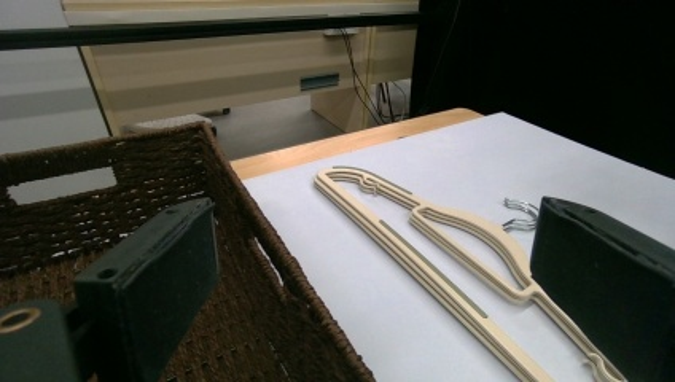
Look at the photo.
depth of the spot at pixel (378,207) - 446 mm
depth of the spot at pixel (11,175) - 291 mm
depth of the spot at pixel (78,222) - 335 mm
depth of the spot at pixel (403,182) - 499 mm
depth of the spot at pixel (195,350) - 269 mm
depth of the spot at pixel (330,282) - 339 mm
